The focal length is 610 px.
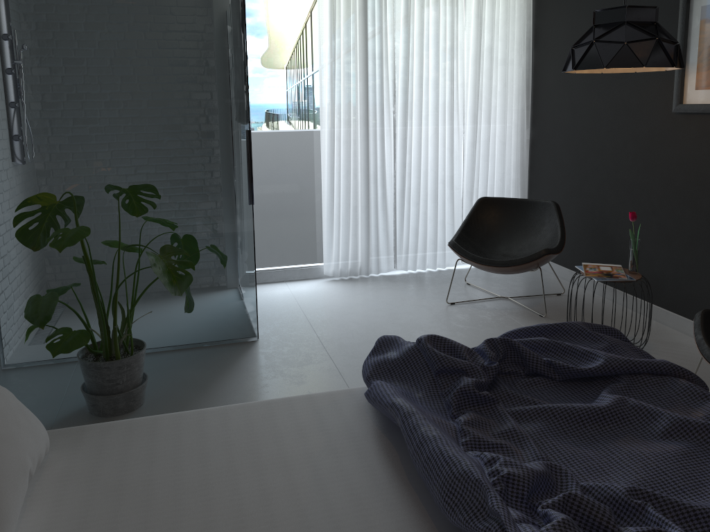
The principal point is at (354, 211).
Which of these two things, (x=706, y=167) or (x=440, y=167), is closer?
(x=706, y=167)

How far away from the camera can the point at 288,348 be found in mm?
3591

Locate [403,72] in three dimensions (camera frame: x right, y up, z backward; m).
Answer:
(0.38, 1.11, -4.88)

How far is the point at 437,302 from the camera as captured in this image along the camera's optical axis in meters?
4.39

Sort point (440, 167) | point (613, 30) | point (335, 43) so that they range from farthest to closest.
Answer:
1. point (440, 167)
2. point (335, 43)
3. point (613, 30)

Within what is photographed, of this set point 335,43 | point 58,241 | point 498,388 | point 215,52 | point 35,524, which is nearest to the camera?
point 35,524

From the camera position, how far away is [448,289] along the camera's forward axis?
4.32m

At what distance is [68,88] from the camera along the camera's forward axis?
10.6 ft

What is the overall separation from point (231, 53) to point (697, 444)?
9.32 ft

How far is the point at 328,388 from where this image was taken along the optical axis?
3.08 metres

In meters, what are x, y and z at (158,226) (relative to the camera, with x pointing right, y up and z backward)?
(-1.11, -0.09, -3.47)

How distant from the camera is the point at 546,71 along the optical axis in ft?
16.4

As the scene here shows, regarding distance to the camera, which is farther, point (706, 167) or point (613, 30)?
point (706, 167)

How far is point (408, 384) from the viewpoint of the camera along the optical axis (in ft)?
6.23

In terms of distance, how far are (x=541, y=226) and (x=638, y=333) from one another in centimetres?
105

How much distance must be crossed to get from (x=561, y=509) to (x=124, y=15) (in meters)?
3.07

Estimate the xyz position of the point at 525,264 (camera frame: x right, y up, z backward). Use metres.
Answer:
(1.12, -0.35, -4.00)

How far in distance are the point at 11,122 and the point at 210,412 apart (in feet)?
6.92

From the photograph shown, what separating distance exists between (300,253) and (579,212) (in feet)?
7.26

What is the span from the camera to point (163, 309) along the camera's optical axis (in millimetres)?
3552

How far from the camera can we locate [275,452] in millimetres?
1734

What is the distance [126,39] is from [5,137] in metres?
0.81

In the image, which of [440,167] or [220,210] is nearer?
[220,210]
